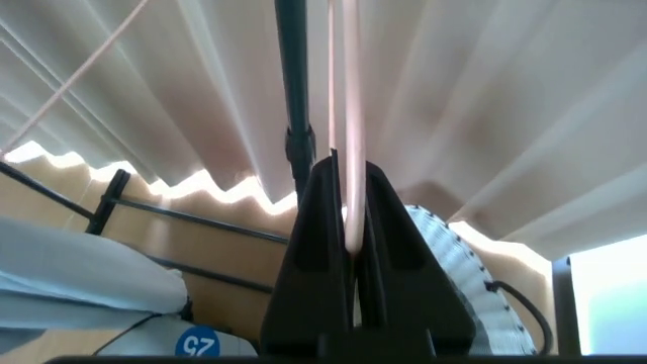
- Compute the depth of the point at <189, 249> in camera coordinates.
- about 103 cm
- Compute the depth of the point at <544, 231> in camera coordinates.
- about 101 cm
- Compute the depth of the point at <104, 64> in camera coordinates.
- about 59 cm
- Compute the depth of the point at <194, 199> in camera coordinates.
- about 108 cm
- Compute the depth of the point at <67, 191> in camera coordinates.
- about 107 cm
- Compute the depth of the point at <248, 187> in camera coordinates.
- about 109 cm
